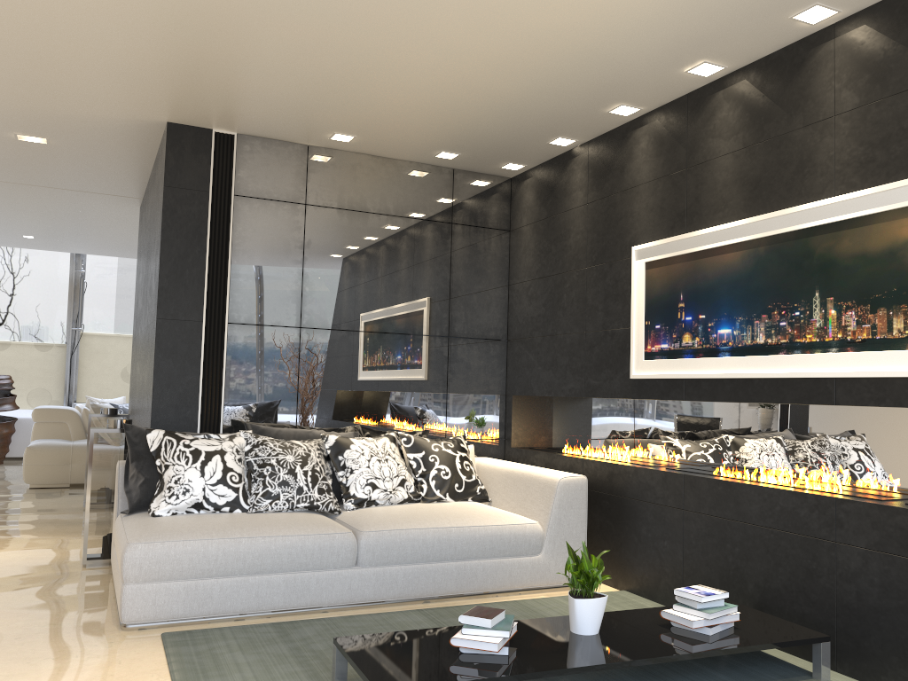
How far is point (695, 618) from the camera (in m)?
3.330
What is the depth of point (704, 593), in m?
3.397
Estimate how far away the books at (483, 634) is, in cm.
303.4
